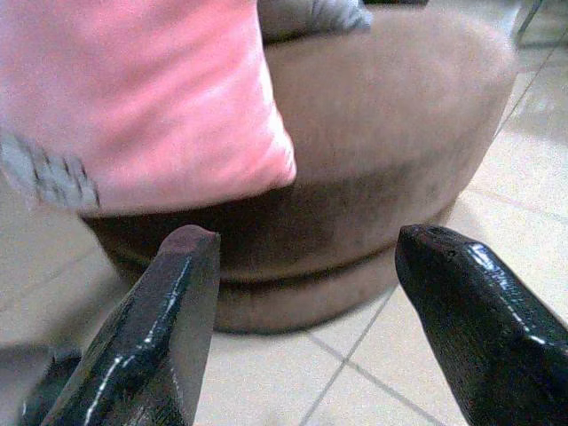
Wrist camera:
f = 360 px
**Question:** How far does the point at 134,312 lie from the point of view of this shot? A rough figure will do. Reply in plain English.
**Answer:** In this image, the depth of the point at 134,312 is roughly 6 centimeters.

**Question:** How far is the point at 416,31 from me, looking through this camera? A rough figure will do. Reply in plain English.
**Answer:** The distance from the camera to the point at 416,31 is 54 centimeters.

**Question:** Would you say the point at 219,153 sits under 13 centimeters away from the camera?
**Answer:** no

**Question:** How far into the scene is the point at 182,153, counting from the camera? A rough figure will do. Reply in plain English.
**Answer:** The camera's distance to the point at 182,153 comes out to 28 centimeters.

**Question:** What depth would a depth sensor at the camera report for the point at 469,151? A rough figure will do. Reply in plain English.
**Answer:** The distance between the lens and the point at 469,151 is 49 centimeters.

